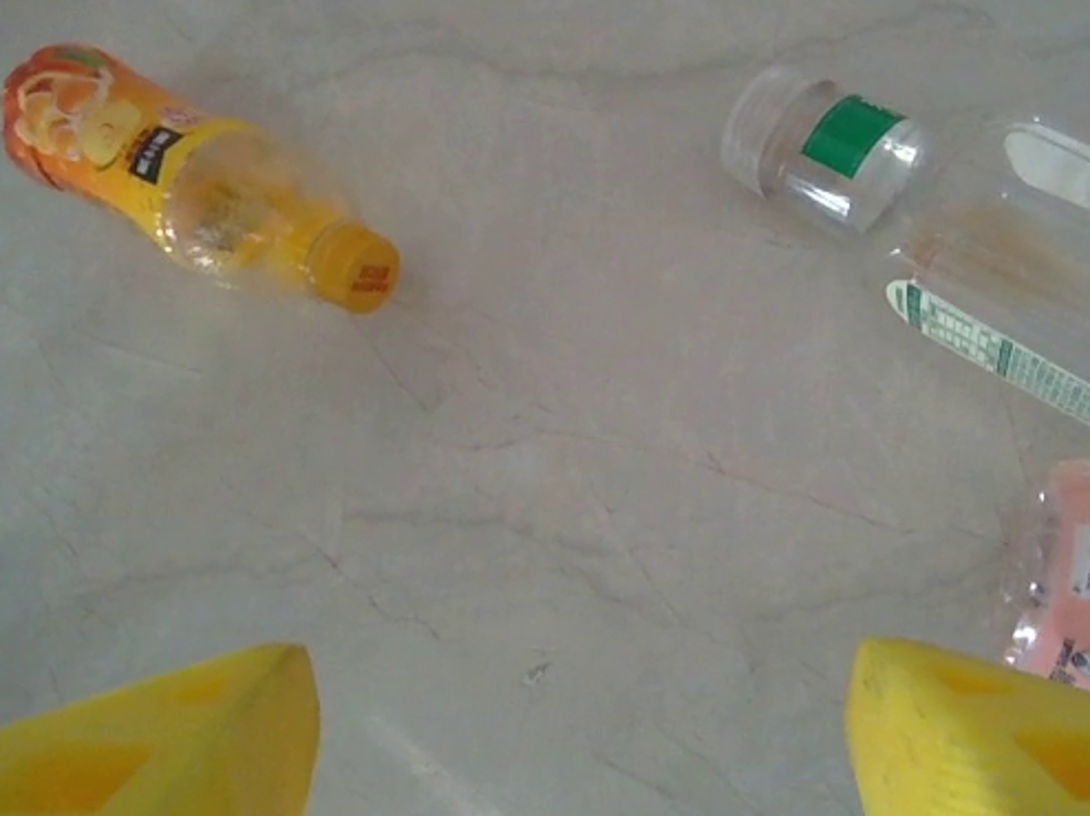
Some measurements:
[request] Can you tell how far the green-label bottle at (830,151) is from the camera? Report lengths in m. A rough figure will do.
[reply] 0.25 m
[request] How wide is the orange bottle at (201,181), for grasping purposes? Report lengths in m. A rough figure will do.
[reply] 0.06 m
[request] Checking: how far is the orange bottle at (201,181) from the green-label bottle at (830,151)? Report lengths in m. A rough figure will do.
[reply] 0.22 m
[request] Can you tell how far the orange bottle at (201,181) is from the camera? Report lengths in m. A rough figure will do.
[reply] 0.32 m
